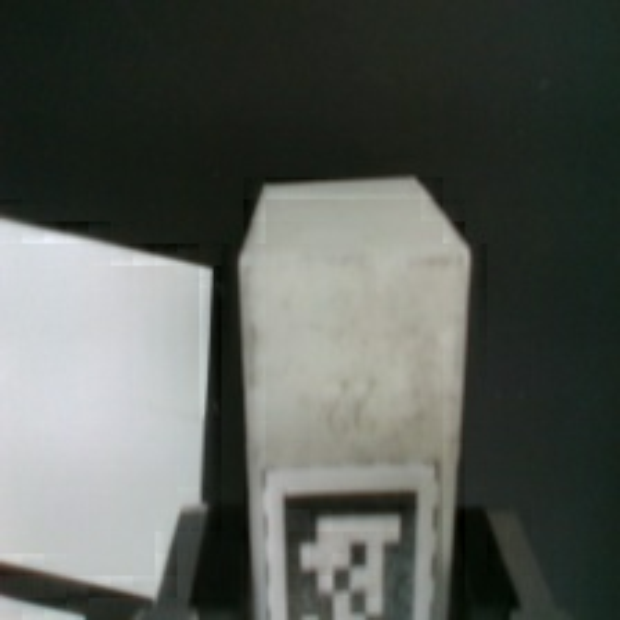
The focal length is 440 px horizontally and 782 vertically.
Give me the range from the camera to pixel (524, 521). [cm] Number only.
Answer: 10.7
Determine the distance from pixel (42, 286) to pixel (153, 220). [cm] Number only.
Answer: 2.9
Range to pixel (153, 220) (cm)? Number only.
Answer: 10.1
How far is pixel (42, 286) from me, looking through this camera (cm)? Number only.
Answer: 10.5
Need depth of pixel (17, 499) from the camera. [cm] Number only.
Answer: 11.2
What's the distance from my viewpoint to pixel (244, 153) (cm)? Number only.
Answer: 9.9
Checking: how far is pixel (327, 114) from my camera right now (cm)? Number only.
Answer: 9.7
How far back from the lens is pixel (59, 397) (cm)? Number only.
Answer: 10.8
